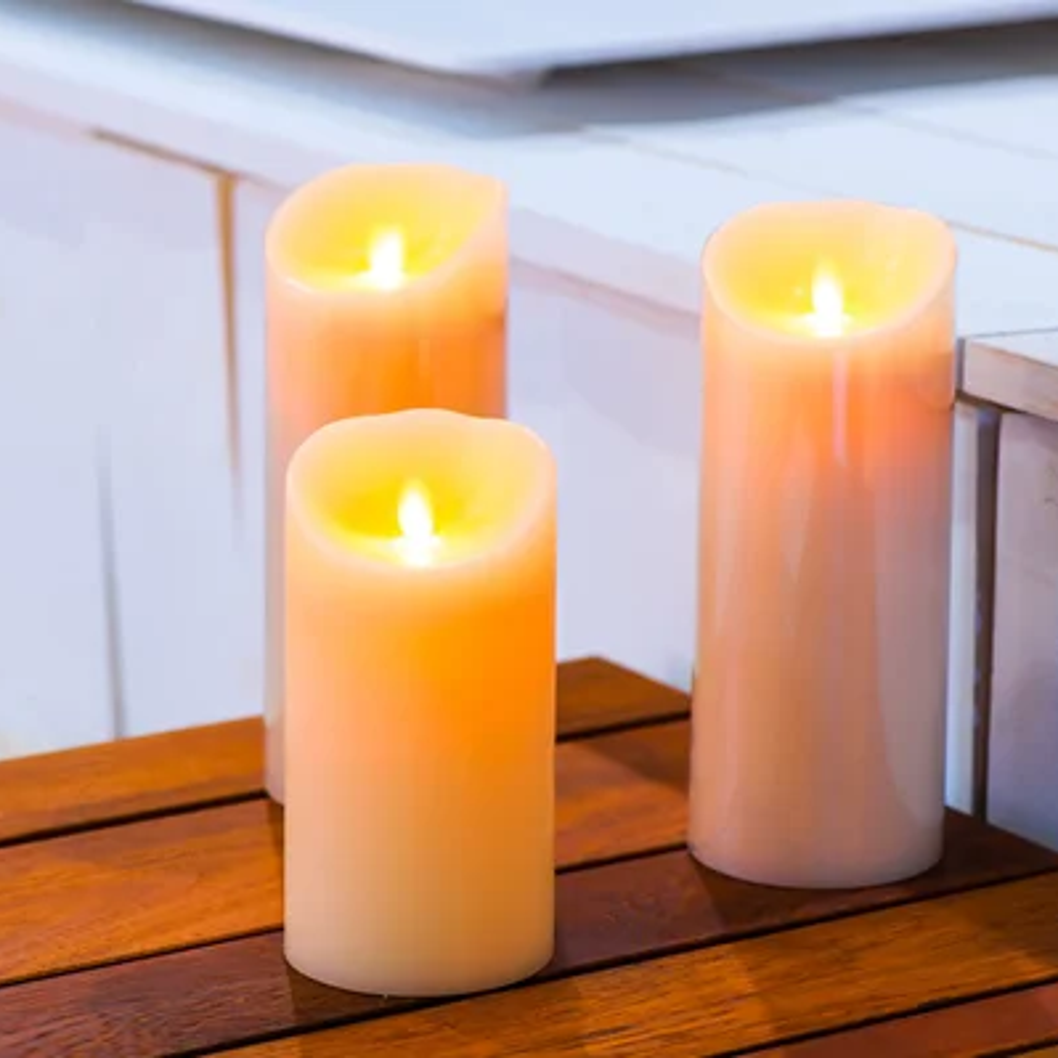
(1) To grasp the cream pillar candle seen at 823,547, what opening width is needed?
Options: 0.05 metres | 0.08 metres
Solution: 0.08 metres
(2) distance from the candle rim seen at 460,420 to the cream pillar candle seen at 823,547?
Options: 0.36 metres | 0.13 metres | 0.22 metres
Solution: 0.13 metres
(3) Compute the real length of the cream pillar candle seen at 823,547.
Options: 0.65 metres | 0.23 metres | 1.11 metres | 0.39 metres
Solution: 0.23 metres
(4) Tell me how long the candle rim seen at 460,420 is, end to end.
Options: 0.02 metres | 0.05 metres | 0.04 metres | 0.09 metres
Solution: 0.09 metres
